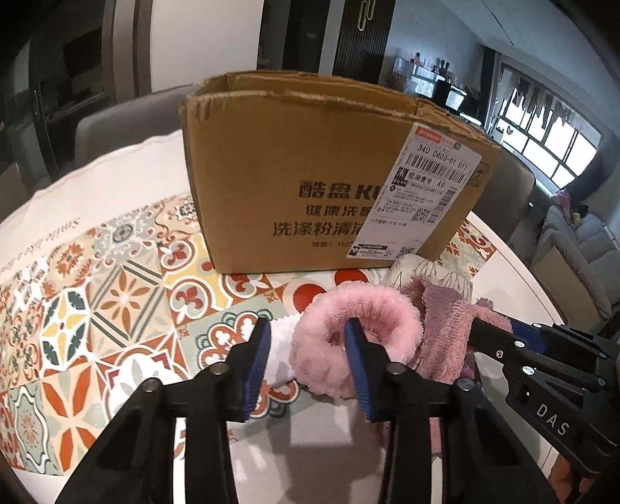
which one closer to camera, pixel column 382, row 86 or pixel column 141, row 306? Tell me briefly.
It looks like pixel column 141, row 306 is nearer.
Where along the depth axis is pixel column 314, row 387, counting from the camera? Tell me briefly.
Estimated at 12.1 centimeters.
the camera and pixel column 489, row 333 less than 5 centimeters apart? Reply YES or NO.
NO
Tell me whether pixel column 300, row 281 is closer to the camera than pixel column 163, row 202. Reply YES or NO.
YES
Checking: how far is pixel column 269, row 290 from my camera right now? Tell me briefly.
Looks like 19.9 centimeters.
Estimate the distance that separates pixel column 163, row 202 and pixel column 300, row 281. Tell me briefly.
20.9 centimeters or so.
